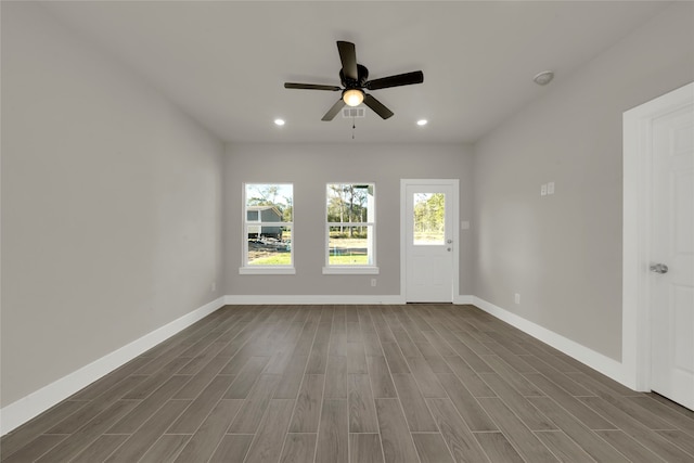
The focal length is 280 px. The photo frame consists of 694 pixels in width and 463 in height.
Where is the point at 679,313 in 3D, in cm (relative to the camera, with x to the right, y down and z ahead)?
(245, 61, 209)

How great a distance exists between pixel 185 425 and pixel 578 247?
3.64 meters

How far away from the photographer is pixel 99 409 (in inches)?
78.5

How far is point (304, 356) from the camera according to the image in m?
2.86

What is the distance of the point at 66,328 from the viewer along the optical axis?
7.06 feet

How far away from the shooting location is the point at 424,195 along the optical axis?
5148 mm

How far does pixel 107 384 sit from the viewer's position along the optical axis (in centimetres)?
233

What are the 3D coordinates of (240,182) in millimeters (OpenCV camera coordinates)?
(-1902, -869, 5043)

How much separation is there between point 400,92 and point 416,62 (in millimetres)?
546

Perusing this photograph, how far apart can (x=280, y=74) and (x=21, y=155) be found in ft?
6.91

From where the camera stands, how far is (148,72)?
113 inches

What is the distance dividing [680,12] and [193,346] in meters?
5.02

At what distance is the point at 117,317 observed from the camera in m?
2.65

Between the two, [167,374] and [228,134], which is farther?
[228,134]

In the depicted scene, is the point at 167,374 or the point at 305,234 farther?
the point at 305,234

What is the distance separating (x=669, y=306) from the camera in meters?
2.14

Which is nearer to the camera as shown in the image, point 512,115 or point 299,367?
point 299,367

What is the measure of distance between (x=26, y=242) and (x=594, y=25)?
443 cm

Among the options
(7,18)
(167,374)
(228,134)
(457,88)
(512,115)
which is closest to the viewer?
(7,18)

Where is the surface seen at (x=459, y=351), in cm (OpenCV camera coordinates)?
(118, 126, 297)

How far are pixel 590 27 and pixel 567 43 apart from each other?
0.63ft

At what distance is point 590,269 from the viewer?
2.68 meters

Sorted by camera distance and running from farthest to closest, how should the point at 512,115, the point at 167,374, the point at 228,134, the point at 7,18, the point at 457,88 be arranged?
the point at 228,134
the point at 512,115
the point at 457,88
the point at 167,374
the point at 7,18
